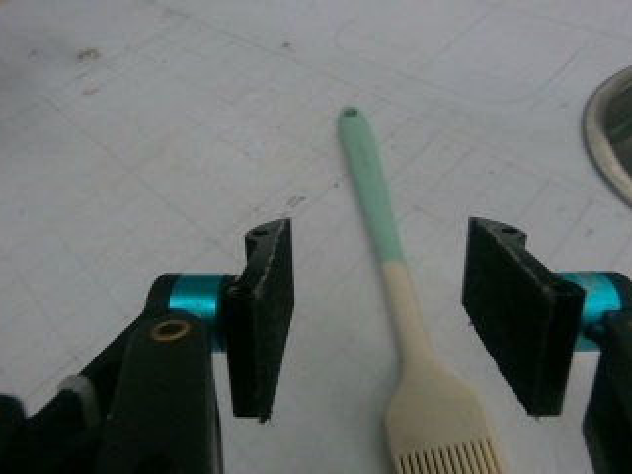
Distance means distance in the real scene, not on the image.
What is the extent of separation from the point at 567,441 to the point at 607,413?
0.268ft

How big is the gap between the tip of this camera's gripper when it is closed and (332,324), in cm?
6.1

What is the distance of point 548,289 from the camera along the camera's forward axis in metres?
0.071

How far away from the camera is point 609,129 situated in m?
0.200

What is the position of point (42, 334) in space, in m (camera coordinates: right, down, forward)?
(-0.114, 0.041, 0.184)

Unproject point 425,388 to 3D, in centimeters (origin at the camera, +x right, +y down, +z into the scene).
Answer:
(3.7, 5.1, 14.4)

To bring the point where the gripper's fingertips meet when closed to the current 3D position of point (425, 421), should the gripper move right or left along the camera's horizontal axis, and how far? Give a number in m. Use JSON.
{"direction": "right", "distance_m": 0.022}

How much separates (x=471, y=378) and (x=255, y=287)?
0.338 ft

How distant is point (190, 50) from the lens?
12.38 inches

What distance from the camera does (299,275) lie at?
0.596ft

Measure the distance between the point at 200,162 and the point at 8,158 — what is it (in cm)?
12.5

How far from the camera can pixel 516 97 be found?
229mm

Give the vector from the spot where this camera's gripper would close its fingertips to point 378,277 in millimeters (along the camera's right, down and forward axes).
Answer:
(11, 10, 63)

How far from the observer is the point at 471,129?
0.721 ft

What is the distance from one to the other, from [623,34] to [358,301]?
240mm

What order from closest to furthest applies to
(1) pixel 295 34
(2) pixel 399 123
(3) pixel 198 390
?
(3) pixel 198 390, (2) pixel 399 123, (1) pixel 295 34

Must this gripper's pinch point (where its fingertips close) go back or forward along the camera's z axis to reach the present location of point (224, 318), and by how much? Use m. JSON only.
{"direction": "back", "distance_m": 0.037}

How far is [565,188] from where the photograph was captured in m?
0.187

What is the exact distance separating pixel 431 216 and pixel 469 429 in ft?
0.295

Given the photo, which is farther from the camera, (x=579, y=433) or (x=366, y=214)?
(x=366, y=214)

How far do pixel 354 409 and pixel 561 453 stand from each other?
0.214 feet

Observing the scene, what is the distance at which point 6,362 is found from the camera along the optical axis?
178 millimetres

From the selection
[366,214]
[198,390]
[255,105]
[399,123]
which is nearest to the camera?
[198,390]

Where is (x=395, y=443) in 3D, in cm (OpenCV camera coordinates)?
(2.6, 6.6, 13.6)

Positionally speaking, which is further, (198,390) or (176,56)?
(176,56)

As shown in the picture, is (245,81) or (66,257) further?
(245,81)

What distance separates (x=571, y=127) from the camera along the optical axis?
209mm
